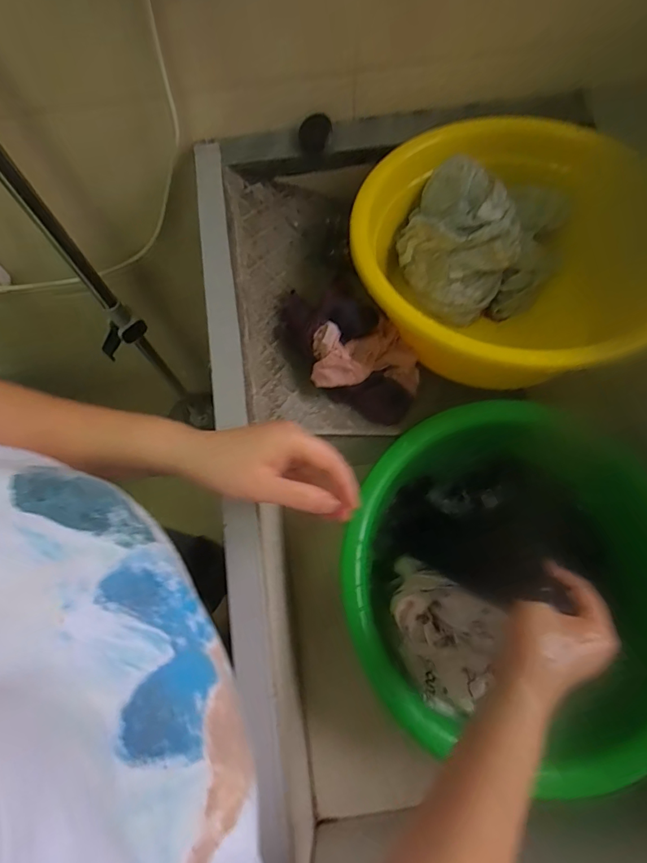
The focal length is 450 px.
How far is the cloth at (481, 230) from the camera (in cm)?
53.2
